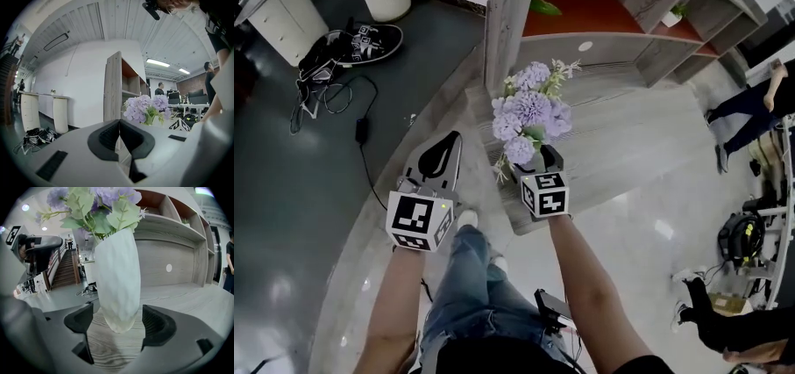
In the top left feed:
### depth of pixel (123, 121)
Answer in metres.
0.099 m

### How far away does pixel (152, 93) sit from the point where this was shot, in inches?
140.8 in

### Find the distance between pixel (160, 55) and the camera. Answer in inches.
68.7 in

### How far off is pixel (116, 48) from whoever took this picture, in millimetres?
1211 mm

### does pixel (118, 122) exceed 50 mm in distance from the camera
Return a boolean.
True

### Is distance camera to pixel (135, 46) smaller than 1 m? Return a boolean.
False

